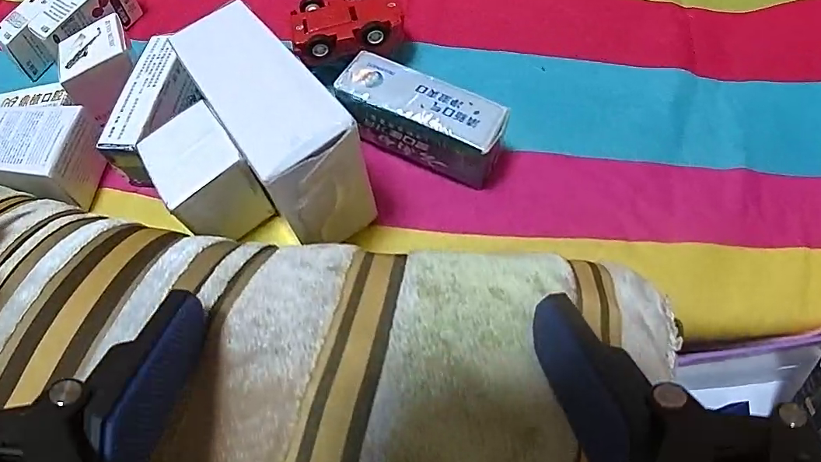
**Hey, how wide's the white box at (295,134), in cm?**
3.3

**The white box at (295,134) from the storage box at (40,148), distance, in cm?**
14.2

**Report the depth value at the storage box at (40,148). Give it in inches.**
7.5

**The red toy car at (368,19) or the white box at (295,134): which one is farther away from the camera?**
red toy car

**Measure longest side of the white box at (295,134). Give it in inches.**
4.0

